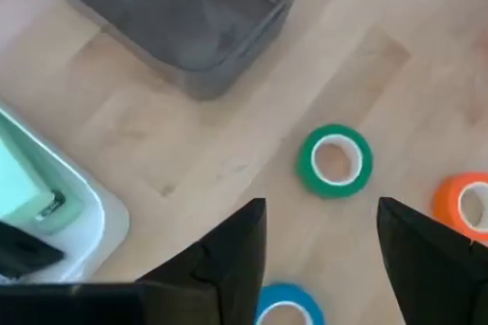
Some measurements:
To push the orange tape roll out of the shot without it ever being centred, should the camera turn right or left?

left

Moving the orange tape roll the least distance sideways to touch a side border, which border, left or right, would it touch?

right

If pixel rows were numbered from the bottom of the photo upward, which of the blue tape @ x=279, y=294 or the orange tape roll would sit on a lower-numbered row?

the blue tape

